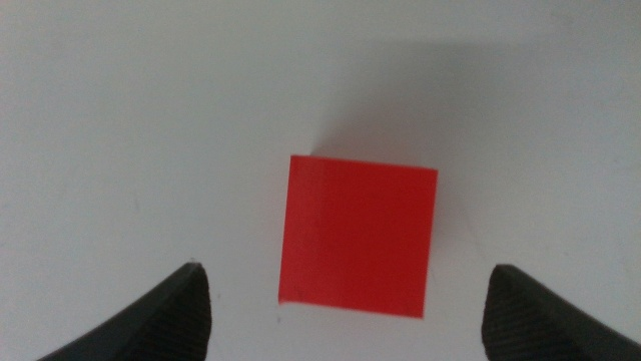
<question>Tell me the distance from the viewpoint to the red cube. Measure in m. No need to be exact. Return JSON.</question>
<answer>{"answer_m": 0.16}</answer>
